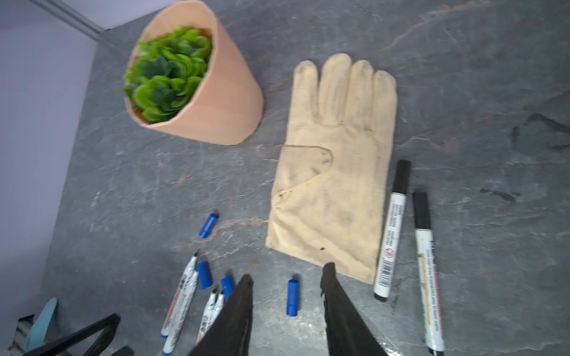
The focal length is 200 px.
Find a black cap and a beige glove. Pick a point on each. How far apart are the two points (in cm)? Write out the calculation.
Black cap: at (402, 168), depth ~ 21.0 cm
Beige glove: at (329, 187), depth ~ 24.3 cm
Difference in the image plane ~ 7.3 cm
Depth difference = 24.3 - 21.0 = 3.3 cm
Distance = sqrt(difference in the image plane**2 + depth difference**2) = sqrt(7.3**2 + 3.3**2) = 8.0 cm
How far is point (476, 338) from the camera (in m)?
0.178
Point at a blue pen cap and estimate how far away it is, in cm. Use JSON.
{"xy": [294, 283], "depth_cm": 23.6}
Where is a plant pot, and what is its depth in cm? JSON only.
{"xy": [220, 116], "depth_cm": 22.3}
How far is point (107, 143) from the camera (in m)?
0.457
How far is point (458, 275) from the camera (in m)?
0.189
